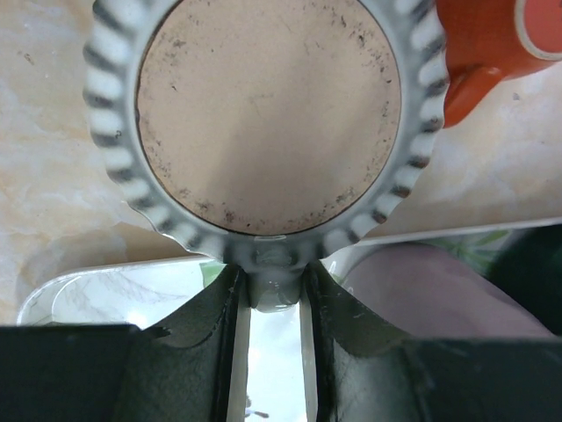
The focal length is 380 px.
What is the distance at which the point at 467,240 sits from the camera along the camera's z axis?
0.22 metres

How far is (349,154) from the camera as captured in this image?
0.303ft

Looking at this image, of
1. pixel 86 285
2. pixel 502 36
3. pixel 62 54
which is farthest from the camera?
pixel 86 285

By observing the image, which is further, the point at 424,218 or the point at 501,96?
the point at 424,218

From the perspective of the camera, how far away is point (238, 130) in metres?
0.09

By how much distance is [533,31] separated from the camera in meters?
0.12

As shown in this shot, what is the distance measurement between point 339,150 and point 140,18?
0.05 m

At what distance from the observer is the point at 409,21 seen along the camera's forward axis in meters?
0.08

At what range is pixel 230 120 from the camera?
87 millimetres

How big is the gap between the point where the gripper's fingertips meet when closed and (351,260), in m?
0.08

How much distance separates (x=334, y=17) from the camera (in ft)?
0.26

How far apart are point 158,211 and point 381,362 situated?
0.228 ft

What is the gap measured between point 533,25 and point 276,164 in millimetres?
100

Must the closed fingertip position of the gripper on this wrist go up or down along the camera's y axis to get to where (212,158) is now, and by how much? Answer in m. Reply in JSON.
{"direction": "up", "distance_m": 0.032}

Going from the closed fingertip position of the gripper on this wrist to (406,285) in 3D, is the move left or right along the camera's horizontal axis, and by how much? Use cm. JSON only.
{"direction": "right", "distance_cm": 5.9}

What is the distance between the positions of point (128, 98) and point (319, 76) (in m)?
0.04

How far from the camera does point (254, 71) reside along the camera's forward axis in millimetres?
83

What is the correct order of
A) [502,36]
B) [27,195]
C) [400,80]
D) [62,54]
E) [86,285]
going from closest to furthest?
[400,80] < [502,36] < [62,54] < [27,195] < [86,285]

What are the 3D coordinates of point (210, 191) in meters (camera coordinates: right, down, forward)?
(-0.018, -0.005, 0.094)

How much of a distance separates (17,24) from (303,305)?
0.513ft

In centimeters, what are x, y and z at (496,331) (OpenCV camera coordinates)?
(7.6, 4.2, 13.3)

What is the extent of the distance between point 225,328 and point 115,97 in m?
0.06

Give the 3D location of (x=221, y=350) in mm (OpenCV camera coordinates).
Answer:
(-11, 26, 71)

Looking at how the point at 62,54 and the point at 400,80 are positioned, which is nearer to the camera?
the point at 400,80

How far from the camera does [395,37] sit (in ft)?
0.27

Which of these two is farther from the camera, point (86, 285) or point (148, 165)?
point (86, 285)

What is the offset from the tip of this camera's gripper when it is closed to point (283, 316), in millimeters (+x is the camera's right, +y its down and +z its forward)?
(3, 42, 74)
